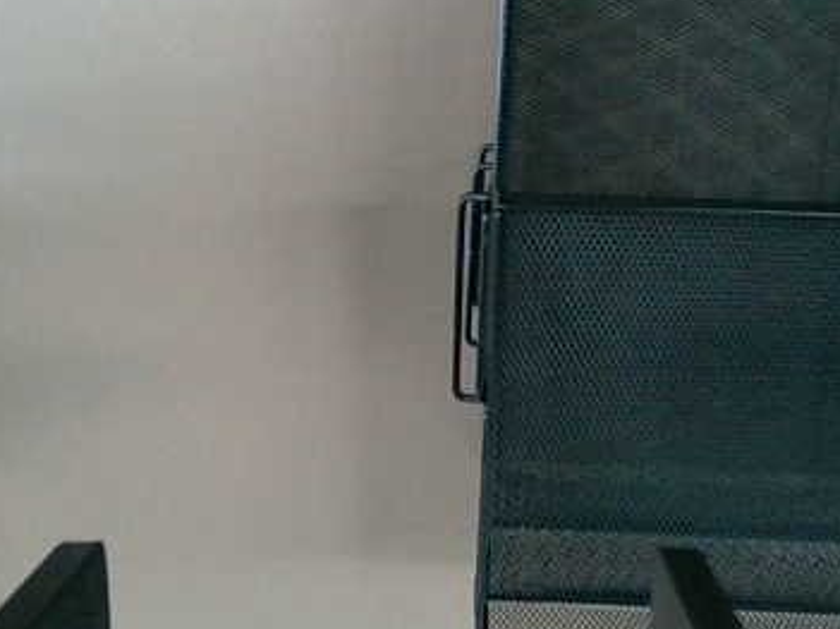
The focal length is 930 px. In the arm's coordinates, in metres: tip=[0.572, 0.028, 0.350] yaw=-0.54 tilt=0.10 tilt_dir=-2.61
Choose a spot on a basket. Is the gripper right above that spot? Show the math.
Basket: at (793, 278)
Spot straight below the gripper: (456, 209)
Offset right in the picture ≈ 0.184 m
Offset up in the picture ≈ -0.039 m
Picture right, in the arm's axes = (cos(yaw), sin(yaw)) = (cos(-0.54), sin(-0.54)) = (0.858, -0.514)
Picture up, in the arm's axes = (-sin(yaw), cos(yaw)) = (0.514, 0.858)
Move = offset right × picture right + offset up × picture up = 0.184 × (0.858, -0.514) + (-0.039) × (0.514, 0.858) = (0.138, -0.128) m
Target = tip + move = (0.572, 0.028) + (0.138, -0.128) = (0.710, -0.100) m
Distance to move = √(0.138² + (-0.128)²) = 0.188 m
Lined up (within 0.02 m)? 0.188 ≥ 0.02, so no
